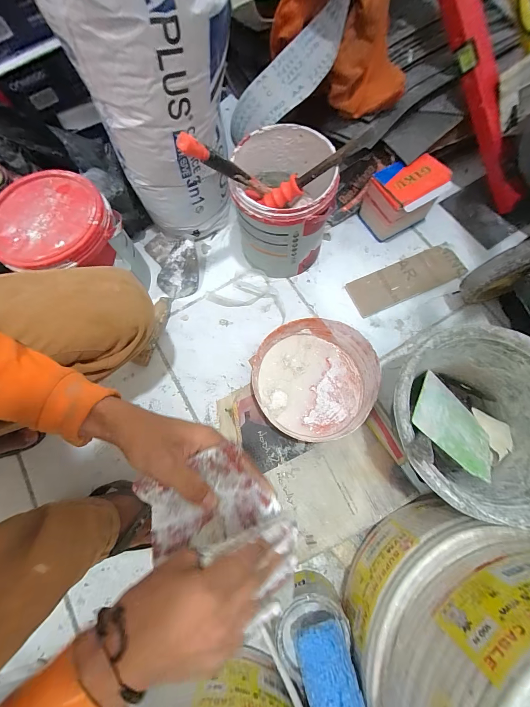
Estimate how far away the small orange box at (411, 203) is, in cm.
59.2
